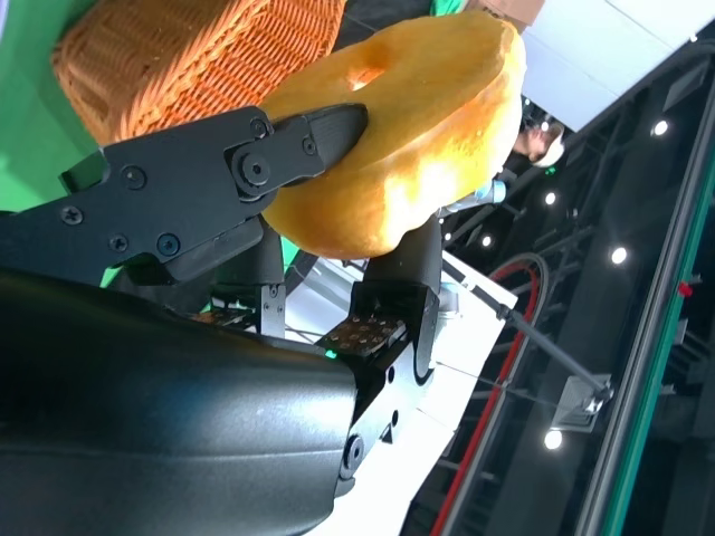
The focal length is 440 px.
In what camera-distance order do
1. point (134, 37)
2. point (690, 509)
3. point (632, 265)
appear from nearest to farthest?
point (134, 37) → point (690, 509) → point (632, 265)

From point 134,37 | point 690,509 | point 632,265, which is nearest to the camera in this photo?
point 134,37

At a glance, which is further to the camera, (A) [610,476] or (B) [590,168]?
(B) [590,168]

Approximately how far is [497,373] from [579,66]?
9.047 feet

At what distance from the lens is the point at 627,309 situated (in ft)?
10.387

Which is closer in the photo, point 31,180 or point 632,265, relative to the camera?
point 31,180

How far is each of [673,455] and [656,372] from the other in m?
0.460

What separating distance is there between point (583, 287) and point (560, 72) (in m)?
1.901

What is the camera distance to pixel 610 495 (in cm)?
235.0

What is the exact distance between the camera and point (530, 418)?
3.340 meters

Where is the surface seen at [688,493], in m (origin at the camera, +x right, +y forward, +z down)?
(1.723, 2.270, 1.195)

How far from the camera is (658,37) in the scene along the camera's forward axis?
2.110 metres

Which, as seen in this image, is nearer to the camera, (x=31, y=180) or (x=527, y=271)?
(x=31, y=180)

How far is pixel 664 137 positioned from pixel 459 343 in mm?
3210

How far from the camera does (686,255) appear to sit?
111.72 inches

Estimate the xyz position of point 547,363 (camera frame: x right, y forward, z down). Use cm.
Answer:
(150.2, 350.1, 78.2)

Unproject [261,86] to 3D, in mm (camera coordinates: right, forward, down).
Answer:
(-102, 435, -182)

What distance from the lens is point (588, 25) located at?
222.2 cm

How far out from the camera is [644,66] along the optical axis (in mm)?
2264

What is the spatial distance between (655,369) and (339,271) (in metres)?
2.087

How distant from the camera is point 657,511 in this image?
2.353m

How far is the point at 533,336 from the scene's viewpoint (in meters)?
1.057

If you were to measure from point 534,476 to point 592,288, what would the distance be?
62.20 inches
